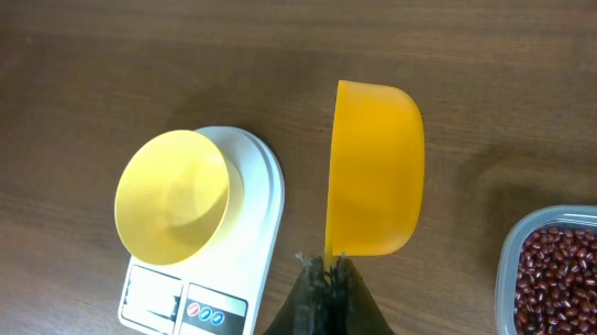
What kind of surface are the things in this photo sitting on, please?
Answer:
A dark brown wood-look surface
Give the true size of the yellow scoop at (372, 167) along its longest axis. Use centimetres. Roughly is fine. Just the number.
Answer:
5
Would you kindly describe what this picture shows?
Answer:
A dark gripper is in front of an orange-yellow curved piece above a brown wood-look surface, with a yellow bowl on a white scale to the left and a light-coloured container of small reddish-brown beans to the right.
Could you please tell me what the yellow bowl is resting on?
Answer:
A white kitchen scale
